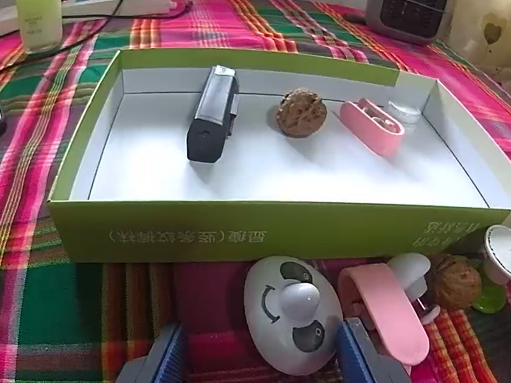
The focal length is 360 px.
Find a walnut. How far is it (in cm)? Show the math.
Location: (301, 113)
Edge pixels: (277, 127), (322, 100)
Apparent size = √((322 - 277)² + (127 - 100)²) = 52 px
Physical size ≈ 3.1 cm
Depth = focal length · physical size / apparent size = 360 · 3.1 / 52 = 21.5 cm
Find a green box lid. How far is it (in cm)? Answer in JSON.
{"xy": [262, 230], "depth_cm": 13.3}
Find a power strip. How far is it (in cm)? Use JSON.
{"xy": [100, 4], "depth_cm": 32.8}
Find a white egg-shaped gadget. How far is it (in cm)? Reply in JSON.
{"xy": [291, 314], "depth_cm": 11.3}
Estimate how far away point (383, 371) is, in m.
0.086
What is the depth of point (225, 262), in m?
0.149
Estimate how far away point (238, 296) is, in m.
0.140
